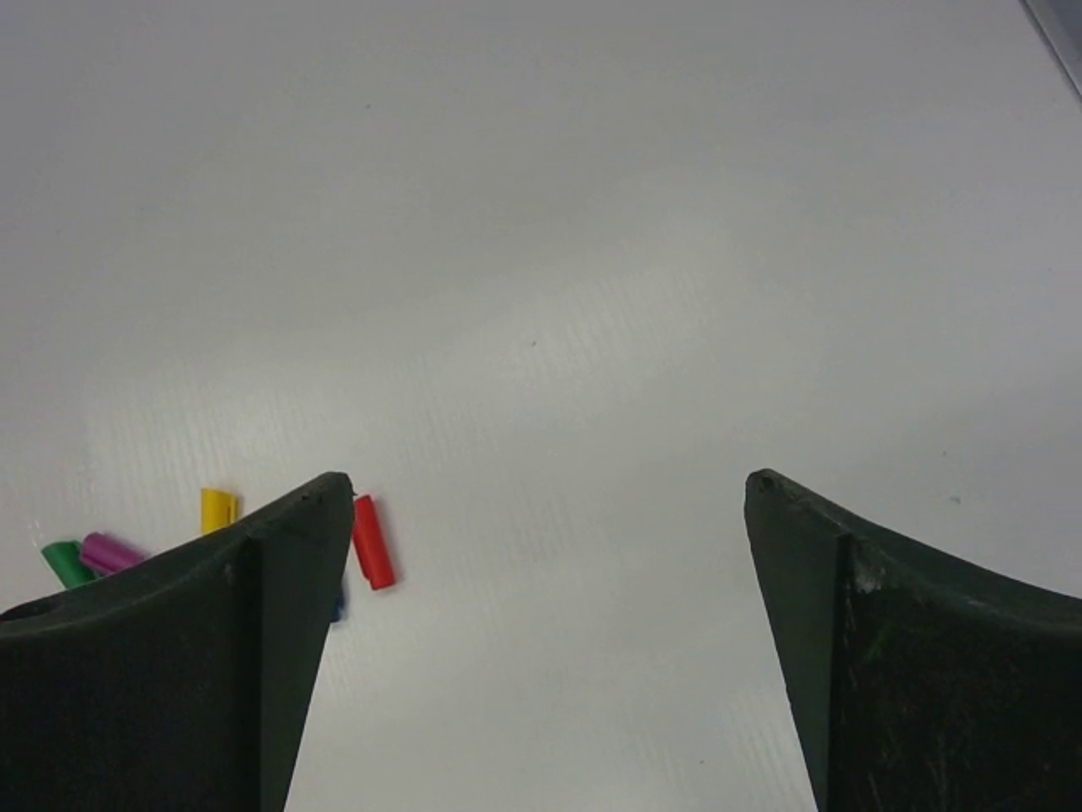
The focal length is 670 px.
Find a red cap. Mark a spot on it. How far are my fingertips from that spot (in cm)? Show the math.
Where the fingertips would meet: at (546, 485), depth ≈ 15.0 cm
Red cap: at (369, 545), depth ≈ 29.6 cm
Ahead = object depth - fingertip depth = 29.6 - 15.0 = 14.6 cm
Right of the fingertips ≈ -8.0 cm
Down from the fingertips ≈ 4.2 cm
Total distance = sqrt(ahead^2 + right^2 + down^2) = sqrt(14.6^2 + (-8.0)^2 + 4.2^2) = 17.2 cm
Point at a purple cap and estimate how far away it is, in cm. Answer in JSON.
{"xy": [103, 554], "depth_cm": 30.4}
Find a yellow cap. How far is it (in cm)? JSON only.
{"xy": [220, 506], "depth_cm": 30.6}
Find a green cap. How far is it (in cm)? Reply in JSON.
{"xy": [61, 554], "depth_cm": 30.5}
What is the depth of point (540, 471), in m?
0.30
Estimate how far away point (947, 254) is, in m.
0.31
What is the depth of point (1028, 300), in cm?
30.5
